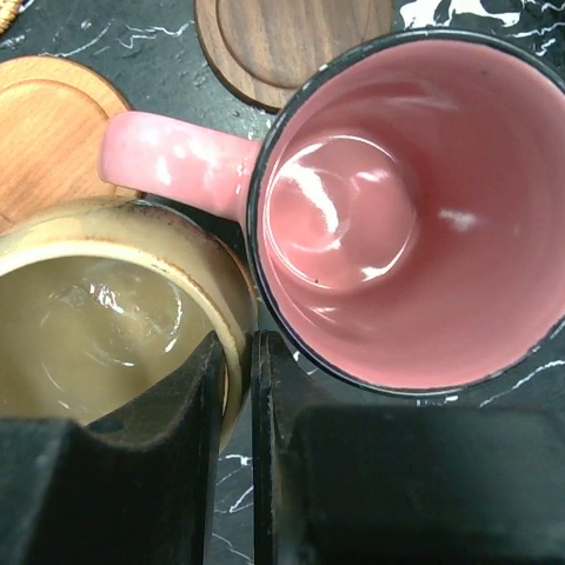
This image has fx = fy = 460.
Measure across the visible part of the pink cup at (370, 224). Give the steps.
Physical size ≈ 7.8 cm
Edges: (324, 67), (419, 390)
Size in the image = √((419 − 324)² + (390 − 67)²) = 337 px
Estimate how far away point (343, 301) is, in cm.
19.8
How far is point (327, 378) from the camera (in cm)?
24.7
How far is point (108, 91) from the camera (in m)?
0.209
